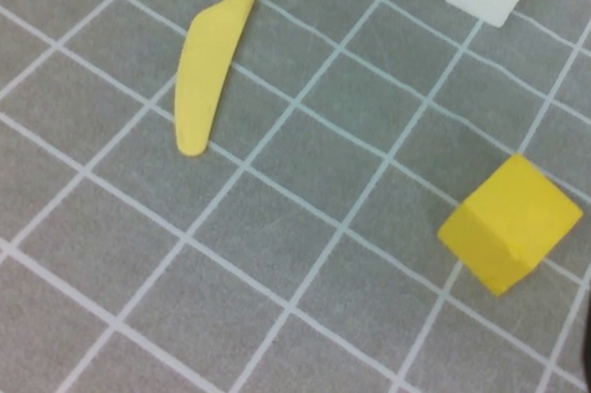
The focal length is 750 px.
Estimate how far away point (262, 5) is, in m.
0.355
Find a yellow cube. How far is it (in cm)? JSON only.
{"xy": [509, 218], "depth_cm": 28.1}
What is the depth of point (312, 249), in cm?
29.6
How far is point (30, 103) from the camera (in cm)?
30.4
